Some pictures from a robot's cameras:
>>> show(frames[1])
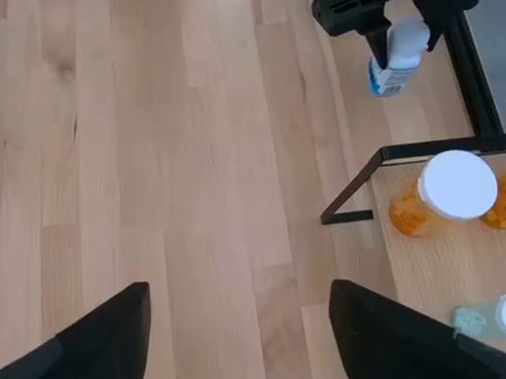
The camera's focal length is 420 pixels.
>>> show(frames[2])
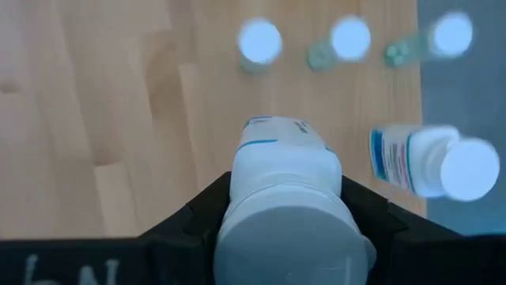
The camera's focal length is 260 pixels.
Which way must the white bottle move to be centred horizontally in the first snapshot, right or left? left
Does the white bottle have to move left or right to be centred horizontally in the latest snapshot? left
